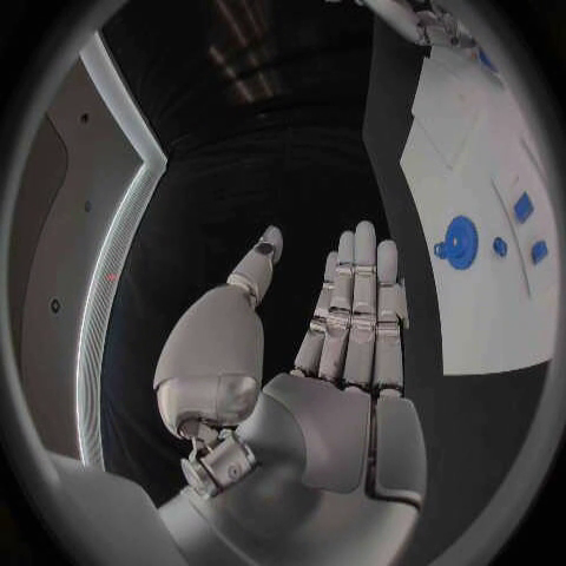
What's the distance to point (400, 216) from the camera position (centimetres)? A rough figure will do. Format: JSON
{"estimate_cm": 35}
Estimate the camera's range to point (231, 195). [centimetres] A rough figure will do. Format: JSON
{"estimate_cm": 91}
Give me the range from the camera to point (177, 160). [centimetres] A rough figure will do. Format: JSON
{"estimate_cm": 122}
